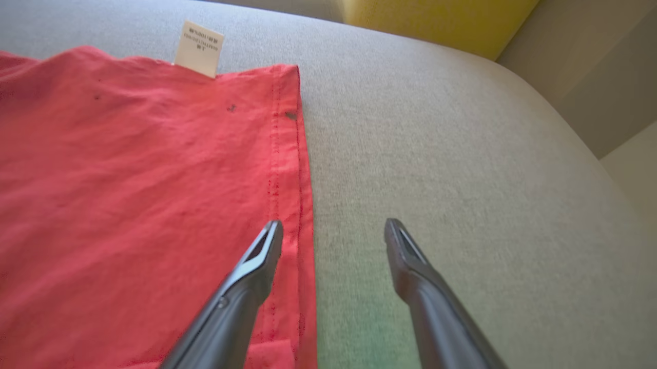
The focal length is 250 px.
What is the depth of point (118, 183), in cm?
12.0
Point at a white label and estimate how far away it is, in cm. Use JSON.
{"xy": [199, 48], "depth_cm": 16.5}
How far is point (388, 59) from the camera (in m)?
0.271
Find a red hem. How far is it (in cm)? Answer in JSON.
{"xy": [287, 154], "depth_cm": 15.1}
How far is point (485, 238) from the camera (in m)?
0.165
